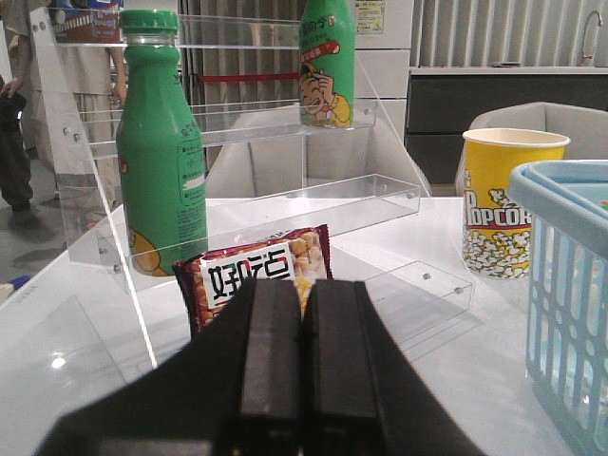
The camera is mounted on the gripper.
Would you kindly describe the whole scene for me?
A clear plastic rack with several tiers stands on a white table, holding green bottles and a small snack packet. A yellow and white popcorn tub and a light blue basket are on the right, and a dark gripper reaches in from the bottom. Behind the table are pale chairs, cabinets and part of a person standing on the left.
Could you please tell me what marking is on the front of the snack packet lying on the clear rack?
It has large Chinese characters printed on a white panel.
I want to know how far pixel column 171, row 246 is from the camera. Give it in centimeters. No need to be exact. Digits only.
37
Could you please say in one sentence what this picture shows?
It shows a clear tiered rack on a white table holding green bottles and a snack packet, with a yellow popcorn tub and a light blue basket to the right and a dark gripper in the foreground.
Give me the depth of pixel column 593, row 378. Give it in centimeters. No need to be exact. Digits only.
31
